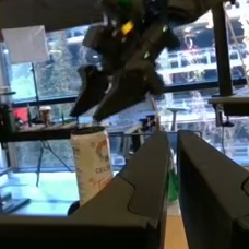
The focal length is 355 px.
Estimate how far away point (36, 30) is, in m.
3.51
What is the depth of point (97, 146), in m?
0.52
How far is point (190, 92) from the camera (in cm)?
332.9
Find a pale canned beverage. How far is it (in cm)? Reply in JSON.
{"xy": [92, 168], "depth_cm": 51.6}
